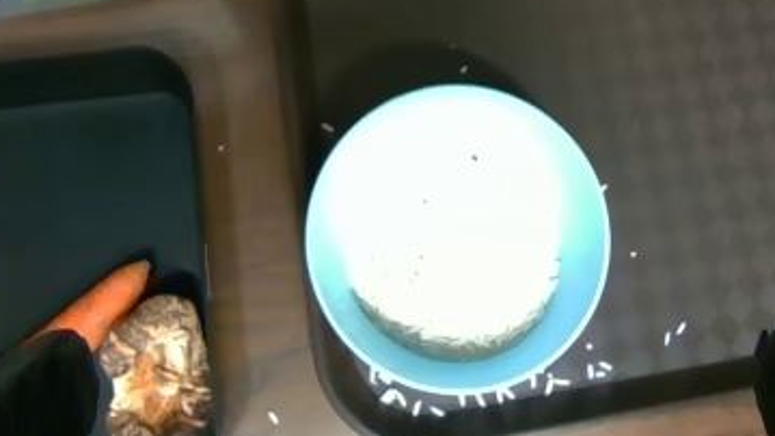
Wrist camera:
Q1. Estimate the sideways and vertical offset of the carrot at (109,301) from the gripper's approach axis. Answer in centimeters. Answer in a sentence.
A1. Aligning the claw with the carrot at (109,301) in gripper coordinates takes 12.8 cm left and 11.9 cm down.

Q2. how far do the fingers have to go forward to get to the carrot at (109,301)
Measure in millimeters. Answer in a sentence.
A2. Along the gripper's pointing direction, the carrot at (109,301) lies ahead of the fingertips by 149 mm.

